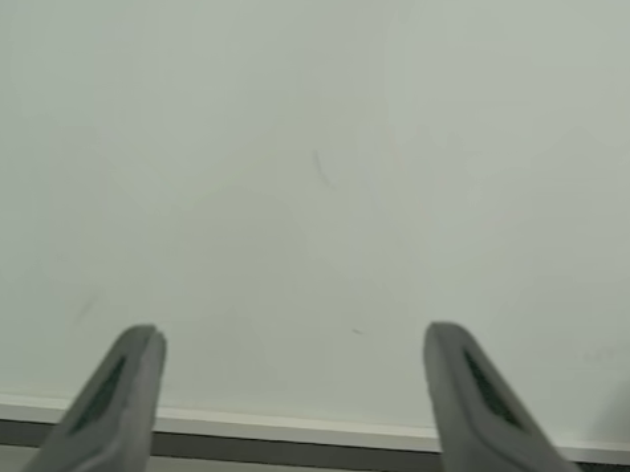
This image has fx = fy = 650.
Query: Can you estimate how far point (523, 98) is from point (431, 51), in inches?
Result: 3.8 inches
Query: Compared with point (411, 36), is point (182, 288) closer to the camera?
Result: no
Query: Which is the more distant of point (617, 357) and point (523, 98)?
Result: point (617, 357)
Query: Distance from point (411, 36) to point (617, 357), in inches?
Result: 17.4 inches
